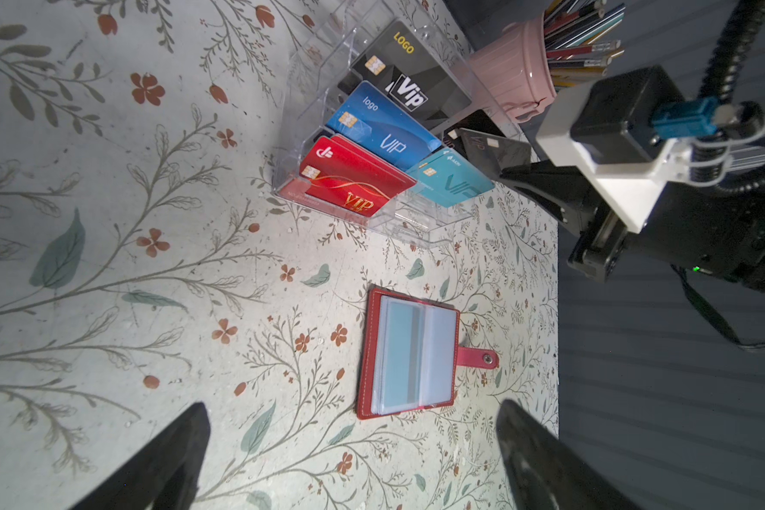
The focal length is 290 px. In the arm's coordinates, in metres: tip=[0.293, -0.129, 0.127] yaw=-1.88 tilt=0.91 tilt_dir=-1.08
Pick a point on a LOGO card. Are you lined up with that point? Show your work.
LOGO card: pixel (408, 78)
Where the gripper would land, going straight down: (221, 361)
Error right in the image: about 0.079 m
Error up in the image: about 0.168 m
Image right, in the arm's axes = (cos(yaw), sin(yaw)) = (cos(-1.88), sin(-1.88)) = (-0.304, -0.953)
Image up, in the arm's axes = (-sin(yaw), cos(yaw)) = (0.953, -0.304)
Move = error right * image right + error up * image up = 0.079 * (-0.304, -0.953) + 0.168 * (0.953, -0.304) = (0.136, -0.126) m
Goal = tip + move = (0.293, -0.129) + (0.136, -0.126) = (0.429, -0.255) m
Distance to move = sqrt(0.136^2 + (-0.126)^2) = 0.185 m
Lined up (within 0.02 m)? 0.185 >= 0.02, so no
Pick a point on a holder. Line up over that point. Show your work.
Holder: pixel (408, 355)
Where the gripper would land, going straight down: (221, 361)
Error right in the image: about 0.173 m
Error up in the image: about -0.018 m, after correcting for the viewing angle (in raw pixels, the point is above the landing spot)
Image right, in the arm's axes = (cos(yaw), sin(yaw)) = (cos(-1.88), sin(-1.88)) = (-0.304, -0.953)
Image up, in the arm's axes = (-sin(yaw), cos(yaw)) = (0.953, -0.304)
Move = error right * image right + error up * image up = 0.173 * (-0.304, -0.953) + (-0.018) * (0.953, -0.304) = (-0.070, -0.159) m
Goal = tip + move = (0.293, -0.129) + (-0.070, -0.159) = (0.223, -0.288) m
Distance to move = sqrt((-0.070)^2 + (-0.159)^2) = 0.174 m
Lined up already (within 0.02 m)? 0.174 >= 0.02, so no
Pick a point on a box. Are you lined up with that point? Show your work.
Box: pixel (420, 227)
Where the gripper would land, going straight down: (221, 361)
Error right in the image: about 0.208 m
Error up in the image: about 0.107 m
Image right, in the arm's axes = (cos(yaw), sin(yaw)) = (cos(-1.88), sin(-1.88)) = (-0.304, -0.953)
Image up, in the arm's axes = (-sin(yaw), cos(yaw)) = (0.953, -0.304)
Move = error right * image right + error up * image up = 0.208 * (-0.304, -0.953) + 0.107 * (0.953, -0.304) = (0.039, -0.231) m
Goal = tip + move = (0.293, -0.129) + (0.039, -0.231) = (0.332, -0.360) m
Distance to move = sqrt(0.039^2 + (-0.231)^2) = 0.234 m
Lined up (within 0.02 m)? 0.234 >= 0.02, so no
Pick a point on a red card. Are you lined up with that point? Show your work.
Red card: pixel (349, 181)
Where the gripper would land, going straight down: (221, 361)
Error right in the image: about 0.071 m
Error up in the image: about 0.114 m
Image right, in the arm's axes = (cos(yaw), sin(yaw)) = (cos(-1.88), sin(-1.88)) = (-0.304, -0.953)
Image up, in the arm's axes = (-sin(yaw), cos(yaw)) = (0.953, -0.304)
Move = error right * image right + error up * image up = 0.071 * (-0.304, -0.953) + 0.114 * (0.953, -0.304) = (0.087, -0.102) m
Goal = tip + move = (0.293, -0.129) + (0.087, -0.102) = (0.380, -0.231) m
Distance to move = sqrt(0.087^2 + (-0.102)^2) = 0.134 m
Lined up (within 0.02 m)? 0.134 >= 0.02, so no
